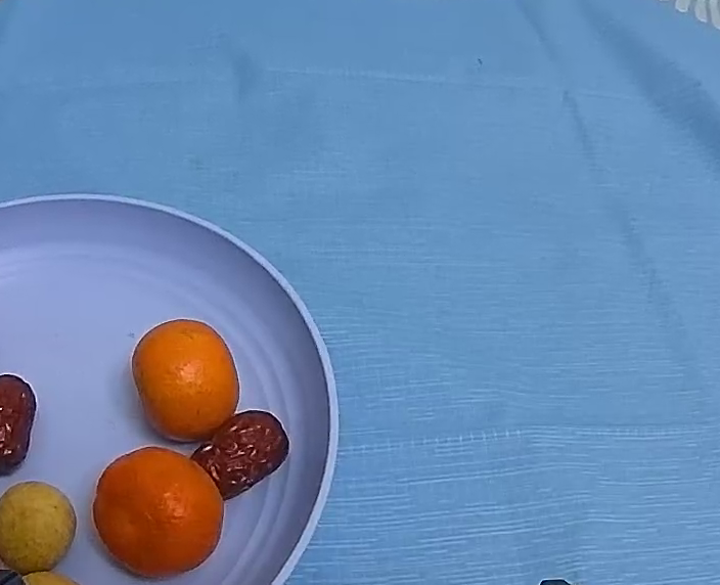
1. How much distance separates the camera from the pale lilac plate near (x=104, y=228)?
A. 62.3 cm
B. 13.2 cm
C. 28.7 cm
C
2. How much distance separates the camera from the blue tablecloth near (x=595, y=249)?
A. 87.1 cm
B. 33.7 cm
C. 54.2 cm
B
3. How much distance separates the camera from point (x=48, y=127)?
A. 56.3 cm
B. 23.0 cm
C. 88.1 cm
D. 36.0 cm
D
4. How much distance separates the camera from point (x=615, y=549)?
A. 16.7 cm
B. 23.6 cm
B
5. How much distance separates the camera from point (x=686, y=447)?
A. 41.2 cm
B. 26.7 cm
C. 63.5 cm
B
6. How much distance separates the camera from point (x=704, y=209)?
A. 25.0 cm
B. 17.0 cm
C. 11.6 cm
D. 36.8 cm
D
